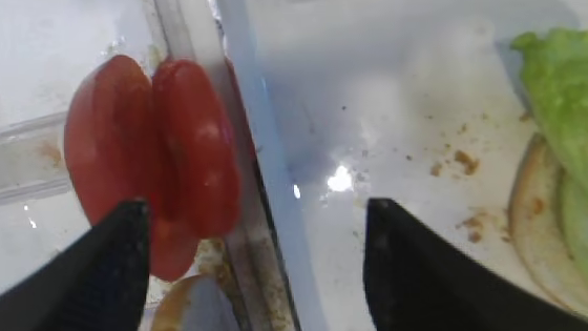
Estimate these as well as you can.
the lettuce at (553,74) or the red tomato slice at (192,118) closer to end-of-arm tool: The red tomato slice
